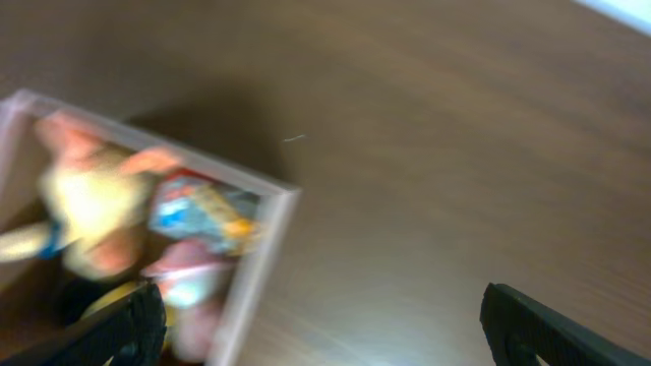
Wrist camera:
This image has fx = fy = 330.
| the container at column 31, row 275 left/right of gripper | left |
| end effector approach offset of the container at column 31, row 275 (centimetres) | 16.4 |
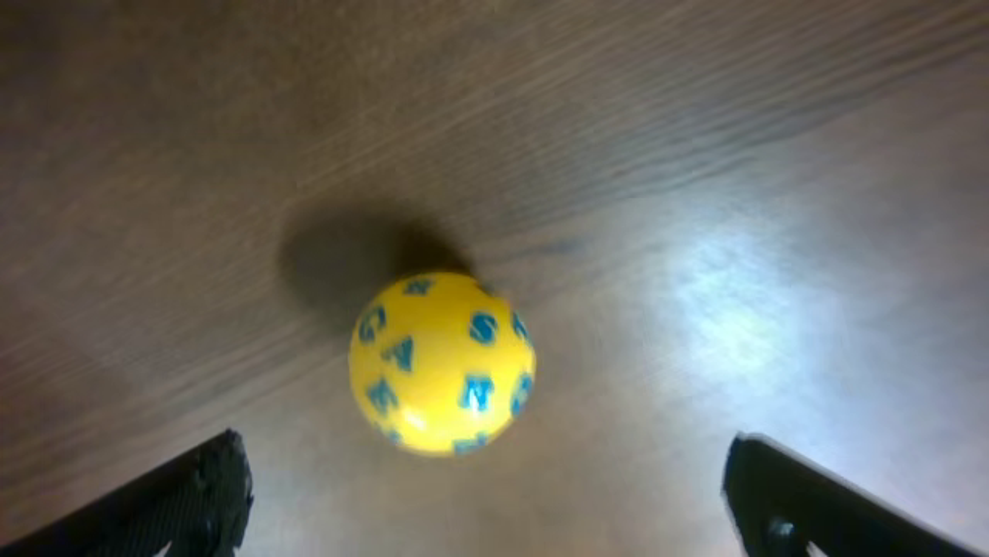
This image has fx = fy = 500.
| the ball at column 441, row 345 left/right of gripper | left |
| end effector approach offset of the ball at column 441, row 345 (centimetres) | 5.8 |
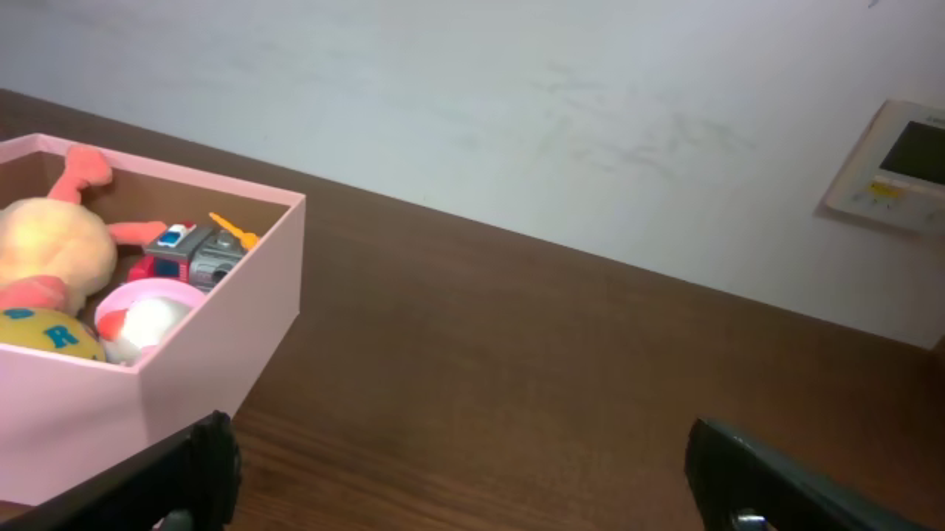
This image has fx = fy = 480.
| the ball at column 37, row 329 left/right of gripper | left |
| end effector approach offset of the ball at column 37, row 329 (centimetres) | 11.1 |
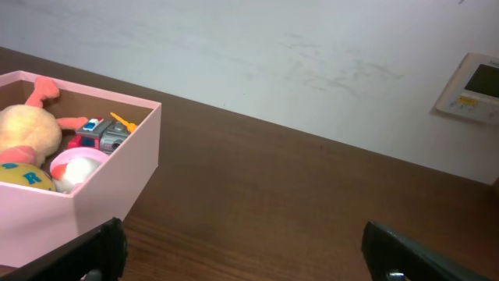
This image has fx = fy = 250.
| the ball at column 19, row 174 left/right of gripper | left |
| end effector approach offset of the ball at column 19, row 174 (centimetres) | 11.1 |
